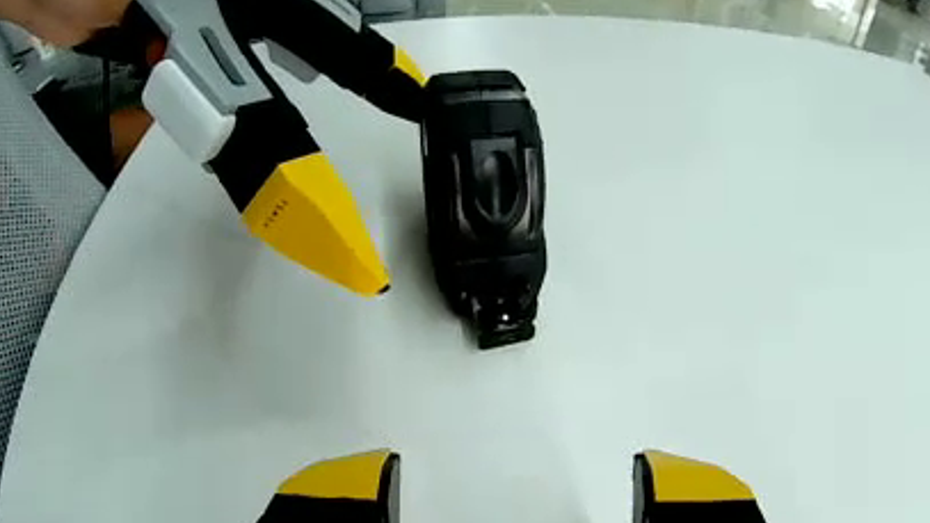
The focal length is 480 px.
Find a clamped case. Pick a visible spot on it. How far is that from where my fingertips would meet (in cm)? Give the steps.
Where the fingertips would meet: at (532, 440), depth ≈ 12.5 cm
Clamped case: at (478, 126), depth ≈ 17.9 cm
Ahead = object depth - fingertip depth = 17.9 - 12.5 = 5.4 cm
Right of the fingertips ≈ -1.9 cm
Down from the fingertips ≈ -9.7 cm
Distance = √(ahead² + right² + down²) = √(5.4² + (-1.9)² + (-9.7)²) = 11.3 cm
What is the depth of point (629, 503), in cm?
14.7
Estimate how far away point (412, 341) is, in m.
0.20
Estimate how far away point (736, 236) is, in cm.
25.8
